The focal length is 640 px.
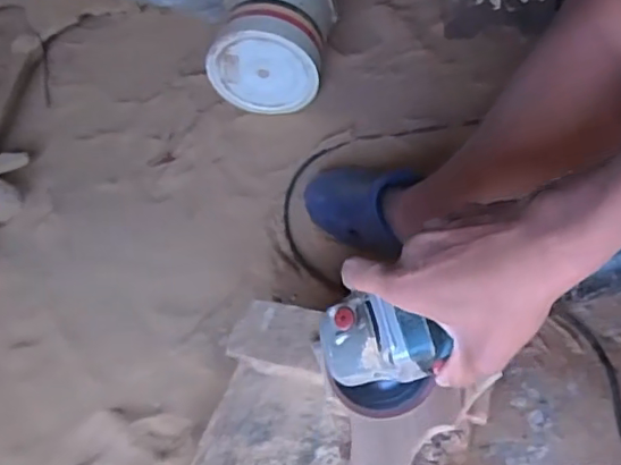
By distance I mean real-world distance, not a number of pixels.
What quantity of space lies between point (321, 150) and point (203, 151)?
0.187 m

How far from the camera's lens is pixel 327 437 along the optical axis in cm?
54.2

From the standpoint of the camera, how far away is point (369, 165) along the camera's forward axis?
3.092 feet

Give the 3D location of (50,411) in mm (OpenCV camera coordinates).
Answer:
(-295, 201, 787)

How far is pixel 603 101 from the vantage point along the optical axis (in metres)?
0.482

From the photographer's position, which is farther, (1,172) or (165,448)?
(1,172)

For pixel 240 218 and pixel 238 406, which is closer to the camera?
pixel 238 406

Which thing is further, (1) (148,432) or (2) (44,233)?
(2) (44,233)

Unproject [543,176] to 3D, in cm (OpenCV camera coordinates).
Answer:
(22.8, -5.5, 61.0)

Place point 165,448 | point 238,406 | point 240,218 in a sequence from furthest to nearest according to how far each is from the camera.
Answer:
point 240,218
point 165,448
point 238,406

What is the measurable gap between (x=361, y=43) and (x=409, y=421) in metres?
0.811

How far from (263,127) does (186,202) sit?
0.188 meters

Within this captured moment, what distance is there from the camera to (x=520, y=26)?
3.521ft

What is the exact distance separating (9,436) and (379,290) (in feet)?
1.820

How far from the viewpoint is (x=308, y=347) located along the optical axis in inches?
22.98

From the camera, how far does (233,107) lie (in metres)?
1.071

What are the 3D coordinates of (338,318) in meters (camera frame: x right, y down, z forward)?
(0.021, 0.058, 0.455)

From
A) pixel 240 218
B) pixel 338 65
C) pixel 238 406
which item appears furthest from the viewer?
pixel 338 65

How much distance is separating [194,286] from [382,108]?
413mm

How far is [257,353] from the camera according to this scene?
1.943 feet

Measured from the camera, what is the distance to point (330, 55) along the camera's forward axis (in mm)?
1105

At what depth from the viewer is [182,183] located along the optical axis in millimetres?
982

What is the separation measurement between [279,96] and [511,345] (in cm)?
73.6
